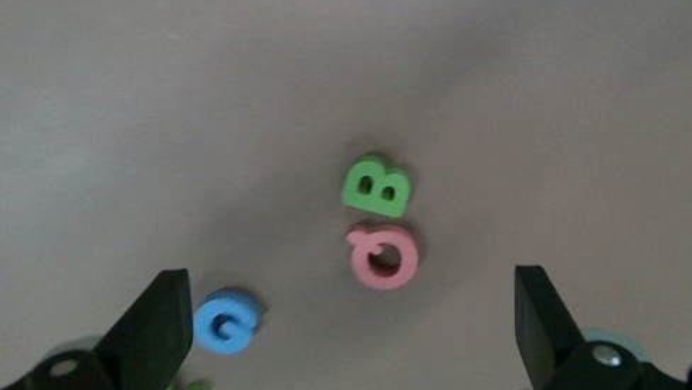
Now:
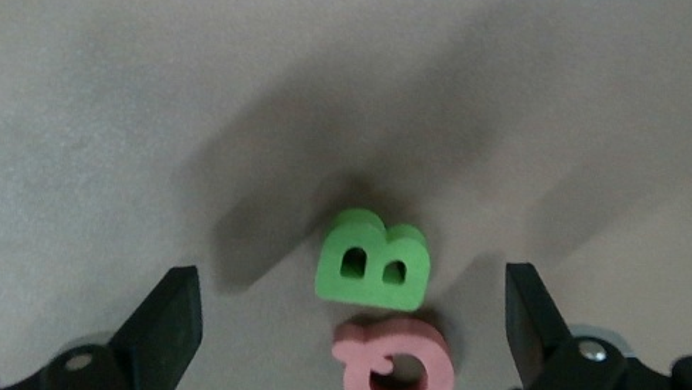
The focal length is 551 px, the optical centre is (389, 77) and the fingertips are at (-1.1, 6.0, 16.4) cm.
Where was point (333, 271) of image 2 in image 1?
[352, 189]
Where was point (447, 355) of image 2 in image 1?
[415, 248]
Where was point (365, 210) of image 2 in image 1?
[375, 156]
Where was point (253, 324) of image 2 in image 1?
[302, 217]
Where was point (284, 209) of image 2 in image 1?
[328, 151]
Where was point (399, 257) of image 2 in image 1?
[391, 184]
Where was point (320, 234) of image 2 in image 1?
[348, 168]
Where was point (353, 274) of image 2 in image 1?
[364, 191]
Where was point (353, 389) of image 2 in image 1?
[357, 262]
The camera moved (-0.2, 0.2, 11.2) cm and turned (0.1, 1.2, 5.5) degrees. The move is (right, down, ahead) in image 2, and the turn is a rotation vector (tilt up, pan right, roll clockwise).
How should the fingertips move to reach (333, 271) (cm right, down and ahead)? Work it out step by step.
In image 1: (352, 189)
Lens distortion: small
Corrected for the turn = (352, 189) rotated by (-0.1, -1.2, -5.5) degrees = (351, 194)
Shift in y = 194 − 271 = -77 px
Pixels from centre = 194 − 77 = 117 px
Depth = (focal length × move down − pixels from centre × move ahead) ÷ shift = (551 × 0.2 − 117 × 11.2) ÷ (-77) = (110.2 − 1310.4) ÷ (-77) = -1200.2 ÷ (-77) = 15.6 cm
Right of the camera = (x − centre x) × depth ÷ focal length = (333 − 389) × 15.6 ÷ 551 = -1.6 cm
Down from the camera = (y − centre y) × depth ÷ focal length = (271 − 77) × 15.6 ÷ 551 = 5.5 cm
Offset = (right, down, depth) − fingertips = (-1.6, 5.5, 15.6) − (-1.1, 6.0, 16.4) = (-0.5, -0.5, -0.8) cm
Between the fingers? yes
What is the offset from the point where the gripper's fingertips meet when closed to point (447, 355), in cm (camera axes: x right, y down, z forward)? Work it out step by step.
In image 1: (415, 248)
Lens distortion: small
Corrected for the turn = (415, 248) rotated by (-0.1, -1.2, -5.5) degrees = (420, 246)
Shift in y = 246 − 355 = -109 px
Pixels from centre = 246 − 77 = 169 px
Depth = (focal length × move down − pixels from centre × move ahead) ÷ shift = (551 × 0.2 − 169 × 11.2) ÷ (-109) = (110.2 − 1892.8) ÷ (-109) = -1782.6 ÷ (-109) = 16.4 cm
Right of the camera = (x − centre x) × depth ÷ focal length = (447 − 389) × 16.4 ÷ 551 = 1.7 cm
Down from the camera = (y − centre y) × depth ÷ focal length = (355 − 77) × 16.4 ÷ 551 = 8.3 cm
Offset = (right, down, depth) − fingertips = (1.7, 8.3, 16.4) − (-1.1, 6.0, 16.4) = (2.8, 2.3, 0.0) cm
Between the fingers? no
